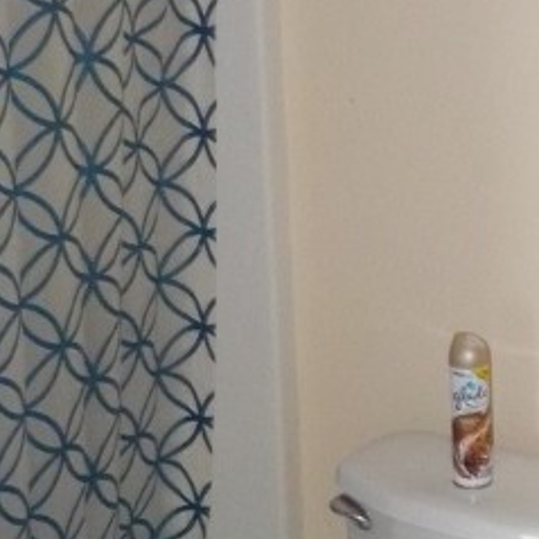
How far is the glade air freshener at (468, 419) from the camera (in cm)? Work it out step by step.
Edge pixels: (469, 331), (473, 489)
Actual size ≈ 21.1 cm
Apparent size = √((473 − 469)² + (489 − 331)²) = 158 px
Focal length ≈ 1500 px
Depth = focal length × actual size ÷ apparent size = 1500 × 21.1 ÷ 158 = 200.3 cm
